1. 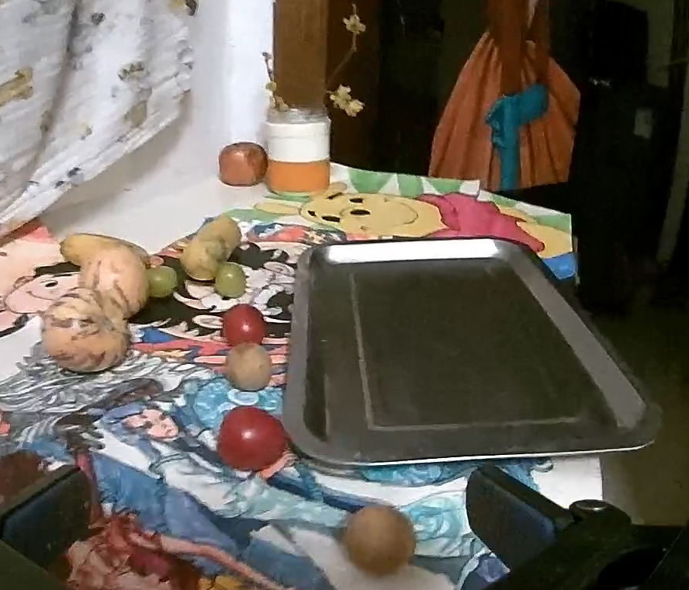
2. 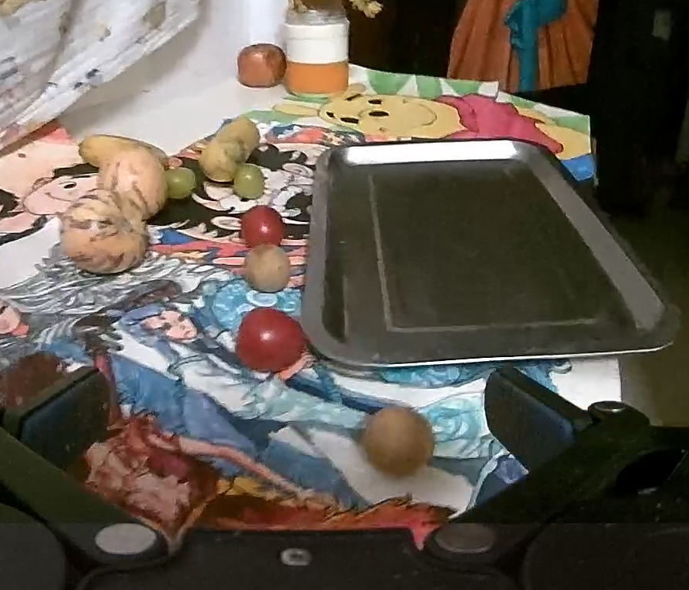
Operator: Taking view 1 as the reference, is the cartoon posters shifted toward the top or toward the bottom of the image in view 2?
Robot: toward the top
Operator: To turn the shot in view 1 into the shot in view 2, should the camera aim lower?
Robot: yes
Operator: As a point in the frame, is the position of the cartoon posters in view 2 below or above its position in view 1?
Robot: above
